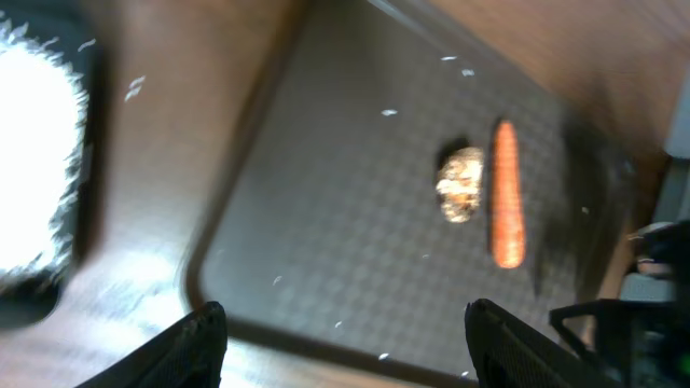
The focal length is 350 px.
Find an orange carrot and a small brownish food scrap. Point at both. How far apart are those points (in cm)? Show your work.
Orange carrot: at (507, 201), depth: about 32.0 cm
Small brownish food scrap: at (458, 184), depth: about 31.3 cm
Offset across the image: about 4.9 cm
Depth offset = 32.0 - 31.3 = 0.7 cm
Total distance = sqrt(offset across the image^2 + depth offset^2) = sqrt(4.9^2 + 0.7^2) = 4.9 cm
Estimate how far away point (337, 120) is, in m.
0.28
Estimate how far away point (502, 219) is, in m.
0.32
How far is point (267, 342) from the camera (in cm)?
27.6
